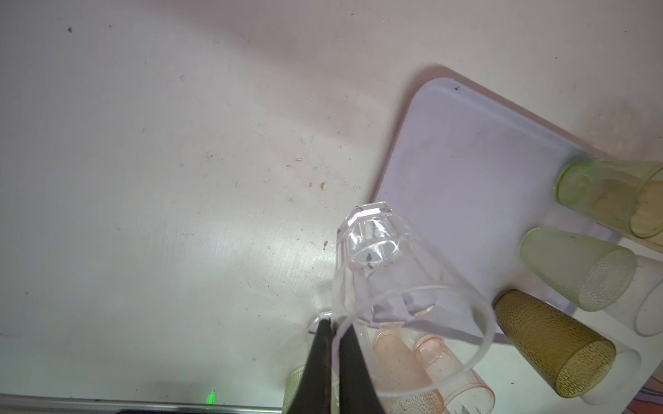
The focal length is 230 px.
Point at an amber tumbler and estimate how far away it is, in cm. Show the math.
Pixel: (569, 354)
Edges: (532, 366), (565, 313)
Span in the image = √((565 - 532)² + (366 - 313)²) = 62 px
Real span ≈ 6.8 cm
Distance from the camera = focal length × real span / span in the image = 230 × 6.8 / 62 = 25.2 cm
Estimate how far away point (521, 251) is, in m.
0.306
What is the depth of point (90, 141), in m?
0.193
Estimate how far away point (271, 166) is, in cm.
22.5
